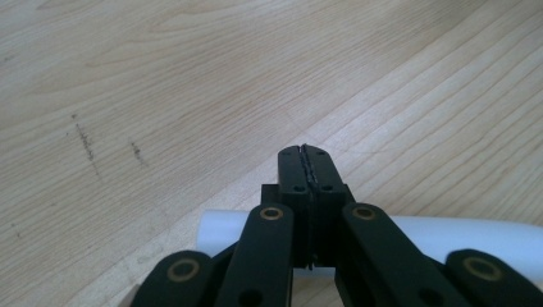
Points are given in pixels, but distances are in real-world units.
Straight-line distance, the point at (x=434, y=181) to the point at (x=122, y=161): 6 inches.
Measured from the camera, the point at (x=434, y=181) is 5 inches away.
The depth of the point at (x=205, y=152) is 5 inches.
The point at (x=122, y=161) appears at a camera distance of 5 inches.
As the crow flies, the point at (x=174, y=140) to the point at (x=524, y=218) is 7 inches.
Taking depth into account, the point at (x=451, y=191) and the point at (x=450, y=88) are 2 inches apart.
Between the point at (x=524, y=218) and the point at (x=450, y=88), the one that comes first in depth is the point at (x=524, y=218).
